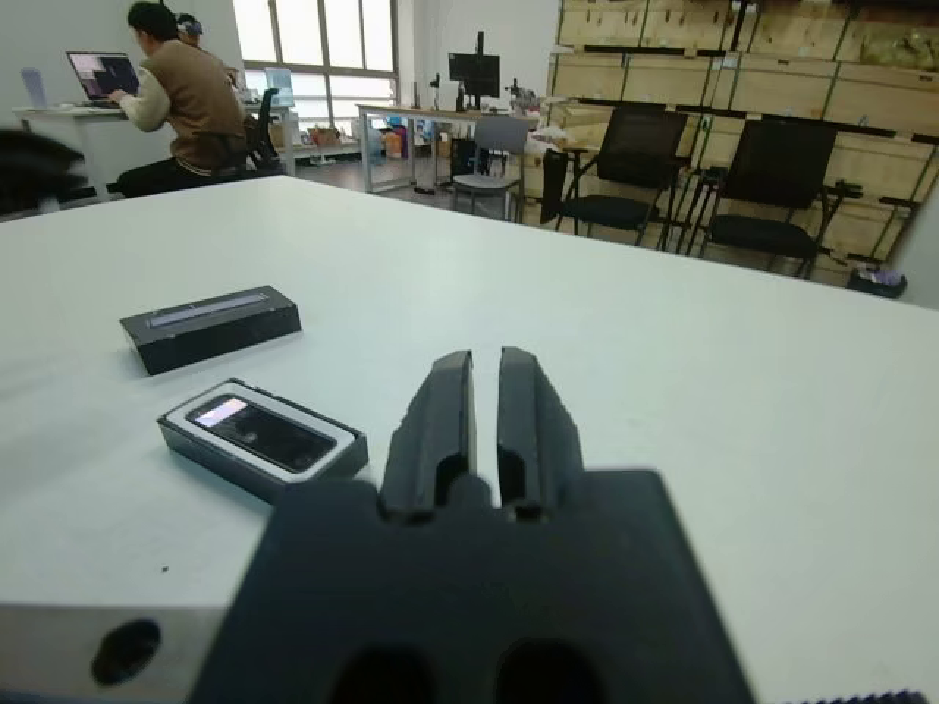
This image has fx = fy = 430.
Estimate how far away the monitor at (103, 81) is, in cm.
219.9
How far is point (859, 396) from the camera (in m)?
0.35
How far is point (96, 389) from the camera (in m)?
0.29
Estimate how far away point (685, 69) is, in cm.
240.5
